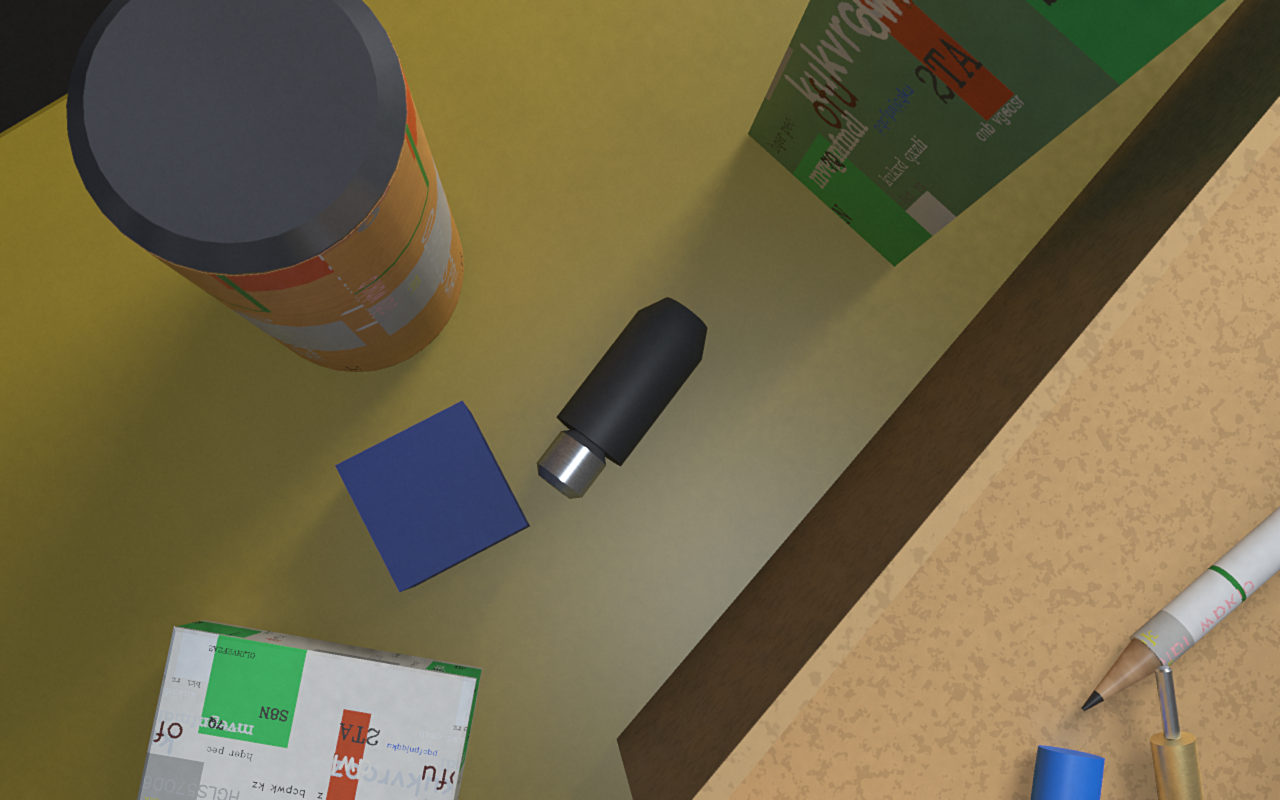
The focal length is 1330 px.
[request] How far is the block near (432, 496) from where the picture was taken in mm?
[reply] 303mm
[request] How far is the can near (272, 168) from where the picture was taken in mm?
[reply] 206mm
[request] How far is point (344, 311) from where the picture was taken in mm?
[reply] 254mm
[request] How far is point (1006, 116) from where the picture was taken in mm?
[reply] 241mm
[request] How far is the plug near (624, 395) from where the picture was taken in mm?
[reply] 320mm
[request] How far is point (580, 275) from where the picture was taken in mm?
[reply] 343mm
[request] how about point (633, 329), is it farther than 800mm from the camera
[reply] no
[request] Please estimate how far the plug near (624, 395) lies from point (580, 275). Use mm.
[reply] 40mm
